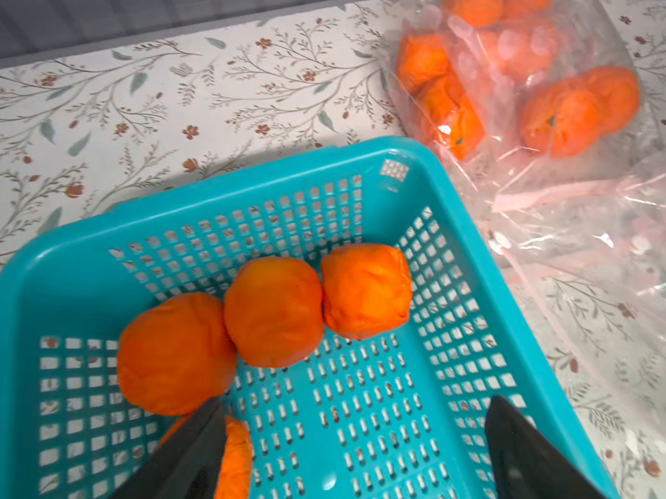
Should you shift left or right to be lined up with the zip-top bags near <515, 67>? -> right
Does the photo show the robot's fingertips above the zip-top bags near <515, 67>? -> no
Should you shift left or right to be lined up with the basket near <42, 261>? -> left
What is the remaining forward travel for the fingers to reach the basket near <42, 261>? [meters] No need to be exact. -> about 0.08 meters
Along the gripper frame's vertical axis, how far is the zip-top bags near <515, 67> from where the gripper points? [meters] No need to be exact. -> up by 0.08 meters
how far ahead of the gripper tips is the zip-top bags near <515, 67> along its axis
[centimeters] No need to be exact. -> about 31 centimeters
